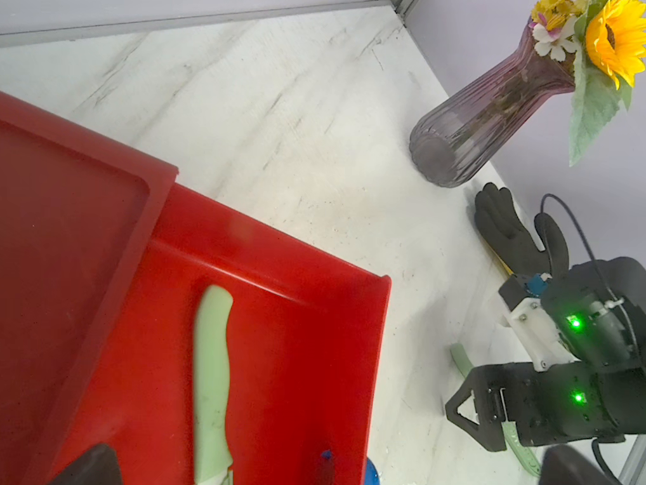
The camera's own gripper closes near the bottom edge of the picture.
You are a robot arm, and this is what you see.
<question>How far forward of the tool tip is the pale green knife, along the tool axis?</question>
<answer>4.1 inches</answer>
<question>how much left or right till im lined up with the pale green knife</question>
<answer>left 2.5 inches</answer>
